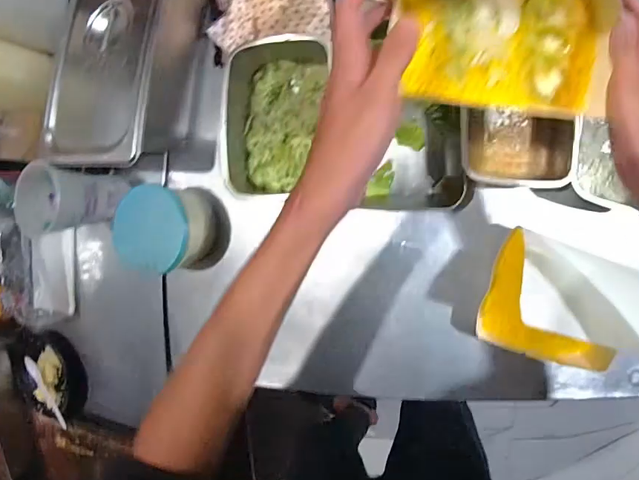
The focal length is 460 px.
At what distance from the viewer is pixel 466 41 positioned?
0.982 feet

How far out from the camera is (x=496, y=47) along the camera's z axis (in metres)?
0.297

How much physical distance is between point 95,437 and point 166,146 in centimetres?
48.1

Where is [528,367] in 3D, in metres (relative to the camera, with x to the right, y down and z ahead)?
(0.279, 0.175, 0.554)

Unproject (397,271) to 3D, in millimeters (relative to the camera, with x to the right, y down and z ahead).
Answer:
(96, 39, 556)

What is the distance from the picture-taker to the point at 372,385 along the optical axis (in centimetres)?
56.6

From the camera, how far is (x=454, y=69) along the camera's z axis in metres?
0.309

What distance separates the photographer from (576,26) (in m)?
0.283

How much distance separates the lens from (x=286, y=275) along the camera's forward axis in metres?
0.279

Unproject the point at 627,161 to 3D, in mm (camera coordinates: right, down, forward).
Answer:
(203, -56, 252)

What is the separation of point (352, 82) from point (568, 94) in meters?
0.183

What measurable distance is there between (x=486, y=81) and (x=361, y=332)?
0.359 meters

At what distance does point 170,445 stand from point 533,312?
315 millimetres

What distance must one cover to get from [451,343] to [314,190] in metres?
0.370

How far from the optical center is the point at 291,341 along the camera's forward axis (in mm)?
610

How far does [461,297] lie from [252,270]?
0.347 meters

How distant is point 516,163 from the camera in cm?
51.5

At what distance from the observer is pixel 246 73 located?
527 millimetres
